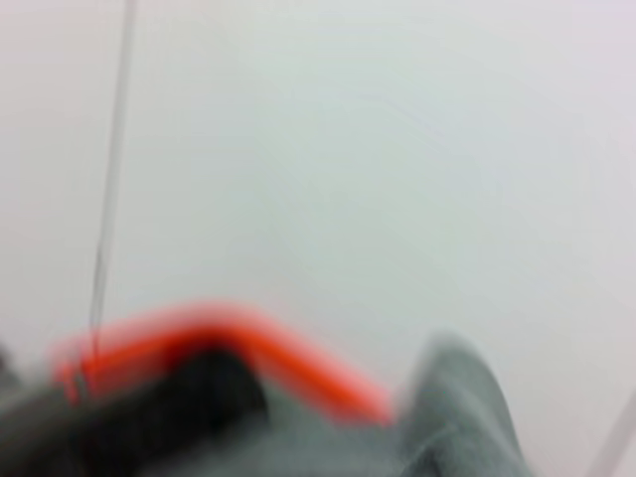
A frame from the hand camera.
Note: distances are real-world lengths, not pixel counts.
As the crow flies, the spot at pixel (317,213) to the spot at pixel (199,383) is 14.8 centimetres.
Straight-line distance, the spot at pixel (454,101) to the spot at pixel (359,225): 9.5 centimetres.
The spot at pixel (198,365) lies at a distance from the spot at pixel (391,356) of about 13.9 centimetres.
